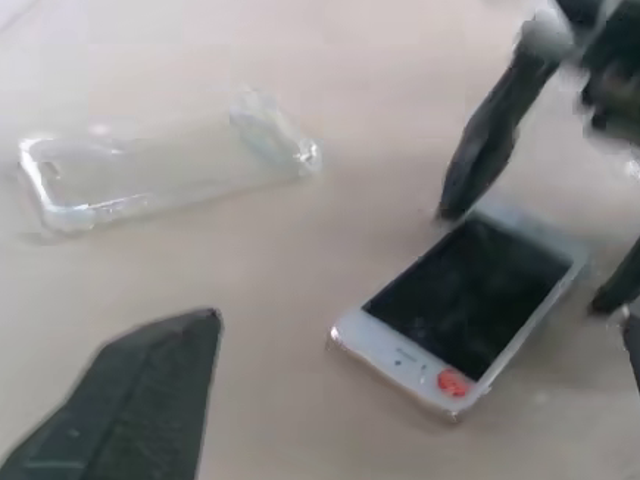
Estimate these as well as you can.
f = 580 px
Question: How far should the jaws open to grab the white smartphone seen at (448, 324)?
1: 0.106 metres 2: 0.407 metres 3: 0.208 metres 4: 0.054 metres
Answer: 4

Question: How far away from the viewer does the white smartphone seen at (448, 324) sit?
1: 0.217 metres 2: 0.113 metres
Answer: 1

